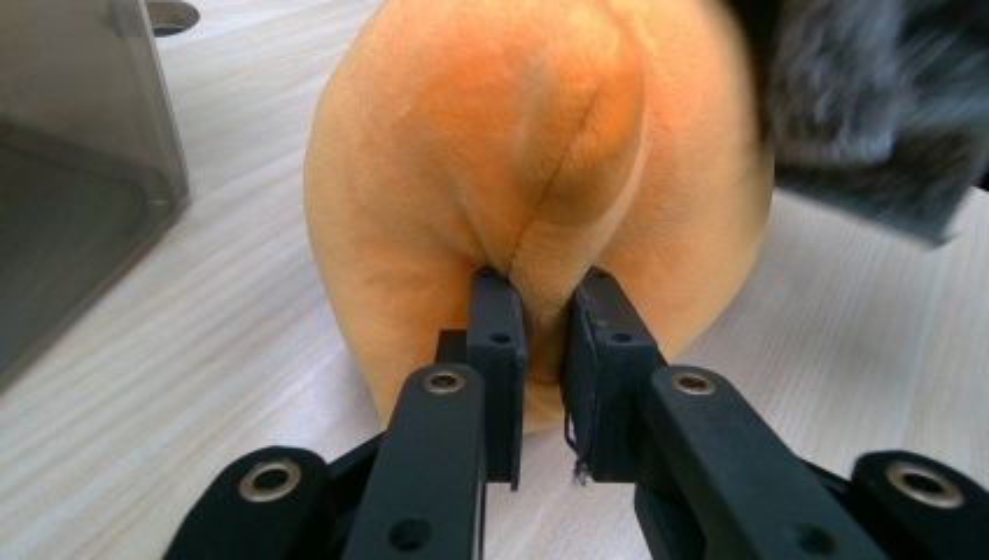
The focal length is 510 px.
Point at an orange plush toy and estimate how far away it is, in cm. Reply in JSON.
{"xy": [537, 176], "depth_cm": 8.4}
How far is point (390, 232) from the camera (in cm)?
9.8
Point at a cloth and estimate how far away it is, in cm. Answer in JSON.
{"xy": [861, 106], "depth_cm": 12.3}
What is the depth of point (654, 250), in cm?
10.4
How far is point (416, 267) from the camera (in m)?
0.101
